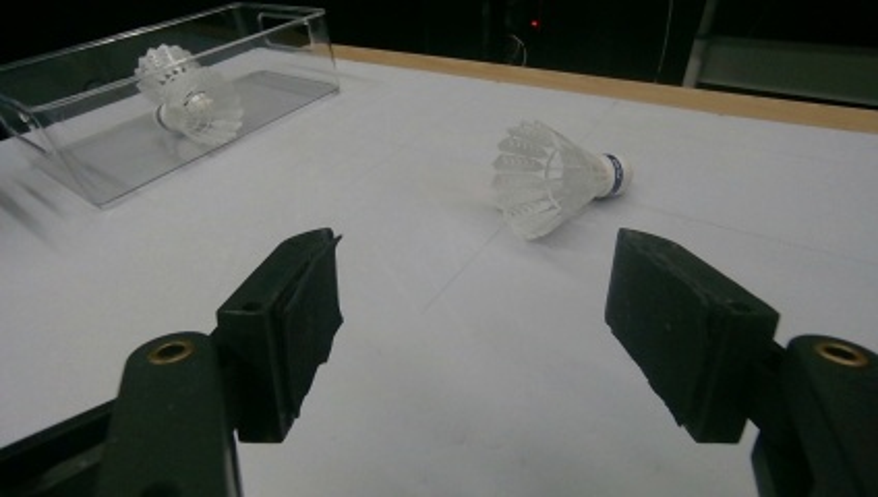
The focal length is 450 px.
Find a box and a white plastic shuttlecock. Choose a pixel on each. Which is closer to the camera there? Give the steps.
Box: pixel (127, 104), depth ≈ 31.0 cm
White plastic shuttlecock: pixel (553, 177), depth ≈ 24.9 cm
Depths: 24.9 < 31.0
Closer to the camera: white plastic shuttlecock
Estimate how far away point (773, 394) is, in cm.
6.5
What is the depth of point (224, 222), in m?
0.30
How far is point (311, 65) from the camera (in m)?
0.42
